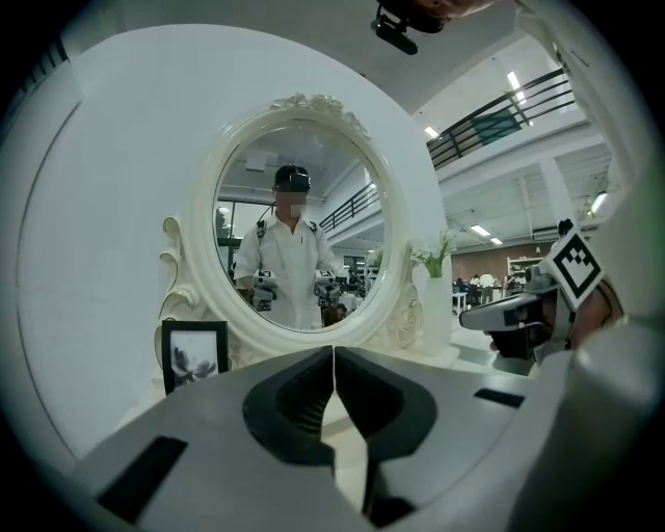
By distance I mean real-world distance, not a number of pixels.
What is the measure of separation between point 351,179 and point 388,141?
1.014 ft

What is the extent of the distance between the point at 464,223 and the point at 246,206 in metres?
5.068

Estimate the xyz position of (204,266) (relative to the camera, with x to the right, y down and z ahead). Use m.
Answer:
(-0.216, -0.003, 0.223)

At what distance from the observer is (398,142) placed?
551mm

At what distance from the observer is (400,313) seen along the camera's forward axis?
408 millimetres

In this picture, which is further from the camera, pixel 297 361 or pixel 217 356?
pixel 217 356

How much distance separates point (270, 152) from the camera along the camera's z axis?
0.329 meters

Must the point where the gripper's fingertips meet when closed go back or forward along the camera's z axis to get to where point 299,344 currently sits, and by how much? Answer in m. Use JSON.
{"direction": "forward", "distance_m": 0.172}

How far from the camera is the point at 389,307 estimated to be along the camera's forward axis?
1.260 ft

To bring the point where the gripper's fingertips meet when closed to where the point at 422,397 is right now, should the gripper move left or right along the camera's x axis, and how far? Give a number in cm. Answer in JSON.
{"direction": "right", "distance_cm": 2.4}

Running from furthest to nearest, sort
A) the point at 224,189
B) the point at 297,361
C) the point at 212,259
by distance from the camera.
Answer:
the point at 224,189
the point at 212,259
the point at 297,361

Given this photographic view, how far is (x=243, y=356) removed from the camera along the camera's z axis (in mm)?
249

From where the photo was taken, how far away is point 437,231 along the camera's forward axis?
608 mm

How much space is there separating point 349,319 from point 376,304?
0.078 meters

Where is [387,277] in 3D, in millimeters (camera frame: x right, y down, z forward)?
(151, 27, 414)

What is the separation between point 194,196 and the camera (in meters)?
0.221

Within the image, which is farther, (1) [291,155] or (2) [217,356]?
(1) [291,155]

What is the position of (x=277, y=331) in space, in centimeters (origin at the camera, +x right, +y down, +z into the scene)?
(-10.0, 12.0, 27.4)

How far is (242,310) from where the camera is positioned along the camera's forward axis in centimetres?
24.7

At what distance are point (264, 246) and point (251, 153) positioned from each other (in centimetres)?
24.0

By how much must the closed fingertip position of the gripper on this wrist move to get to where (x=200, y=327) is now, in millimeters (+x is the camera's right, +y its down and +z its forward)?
(-220, 43, 90)

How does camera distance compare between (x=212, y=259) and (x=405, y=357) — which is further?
(x=405, y=357)

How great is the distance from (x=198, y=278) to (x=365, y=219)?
1.385 feet

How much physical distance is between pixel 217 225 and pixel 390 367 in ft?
1.180

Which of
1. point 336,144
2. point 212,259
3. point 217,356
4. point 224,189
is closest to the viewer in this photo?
point 217,356

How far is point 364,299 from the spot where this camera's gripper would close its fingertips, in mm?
301

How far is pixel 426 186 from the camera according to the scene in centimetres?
61.3
